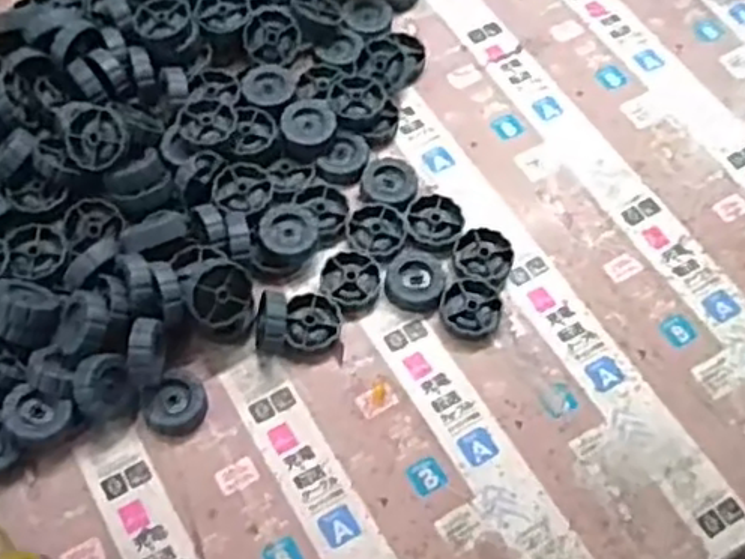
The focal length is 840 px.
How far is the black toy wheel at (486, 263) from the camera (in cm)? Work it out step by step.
Endpoints: (453, 249), (512, 268)
Real size ≈ 4.0 cm
Size in pixels = sqrt((512 - 453)^2 + (268 - 249)^2) = 62 px
Distance = focal length * real size / size in pixels = 840 * 4.0 / 62 = 54.2 cm
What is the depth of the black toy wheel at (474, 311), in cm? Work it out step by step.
Endpoints: (438, 311), (503, 311)
Real size ≈ 4.1 cm
Size in pixels = 503 - 438 = 65 px
Distance = focal length * real size / size in pixels = 840 * 4.1 / 65 = 53.0 cm
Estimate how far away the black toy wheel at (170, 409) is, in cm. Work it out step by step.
Endpoints: (141, 405), (208, 405)
Real size ≈ 4.0 cm
Size in pixels = 208 - 141 = 67 px
Distance = focal length * real size / size in pixels = 840 * 4.0 / 67 = 50.1 cm
